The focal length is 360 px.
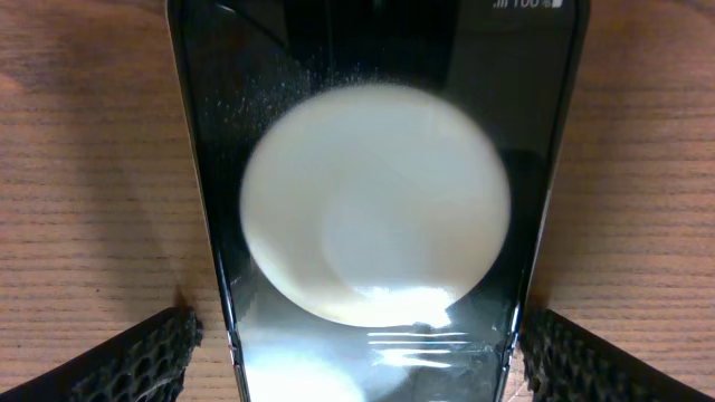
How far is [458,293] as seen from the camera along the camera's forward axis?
8.8 cm

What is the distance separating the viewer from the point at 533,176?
0.257 feet

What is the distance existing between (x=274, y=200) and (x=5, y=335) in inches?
3.47

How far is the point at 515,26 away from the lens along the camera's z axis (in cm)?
6.7

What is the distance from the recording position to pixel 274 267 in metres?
0.09

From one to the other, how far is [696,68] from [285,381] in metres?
0.12

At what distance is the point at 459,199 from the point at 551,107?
0.085ft

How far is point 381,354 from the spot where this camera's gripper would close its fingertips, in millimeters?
10

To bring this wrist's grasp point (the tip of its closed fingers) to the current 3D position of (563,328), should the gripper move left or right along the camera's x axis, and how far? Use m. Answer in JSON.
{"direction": "right", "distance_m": 0.046}

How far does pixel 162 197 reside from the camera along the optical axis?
8.2cm

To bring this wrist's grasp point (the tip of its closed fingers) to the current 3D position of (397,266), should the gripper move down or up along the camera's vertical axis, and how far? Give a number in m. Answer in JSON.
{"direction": "up", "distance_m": 0.019}

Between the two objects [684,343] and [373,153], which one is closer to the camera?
[373,153]

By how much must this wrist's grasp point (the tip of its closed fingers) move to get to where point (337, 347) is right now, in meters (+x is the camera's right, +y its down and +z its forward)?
(-0.005, 0.005, 0.000)

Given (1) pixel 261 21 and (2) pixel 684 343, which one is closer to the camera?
(1) pixel 261 21

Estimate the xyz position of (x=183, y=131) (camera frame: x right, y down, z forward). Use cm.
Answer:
(-3.7, -1.5, 7.6)

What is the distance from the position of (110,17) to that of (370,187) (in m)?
0.06

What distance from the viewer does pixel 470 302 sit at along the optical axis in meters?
0.09

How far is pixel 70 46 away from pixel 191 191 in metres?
0.04

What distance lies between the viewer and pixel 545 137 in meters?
0.07

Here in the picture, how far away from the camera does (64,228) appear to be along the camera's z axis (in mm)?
85

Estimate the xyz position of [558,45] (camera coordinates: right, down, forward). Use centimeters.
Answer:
(3.7, -3.0, 6.8)

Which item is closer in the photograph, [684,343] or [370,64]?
[370,64]

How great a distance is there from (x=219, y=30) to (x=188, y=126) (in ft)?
0.07

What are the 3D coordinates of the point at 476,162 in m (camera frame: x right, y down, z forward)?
(0.024, -0.008, 0.075)

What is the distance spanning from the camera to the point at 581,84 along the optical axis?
0.07 m
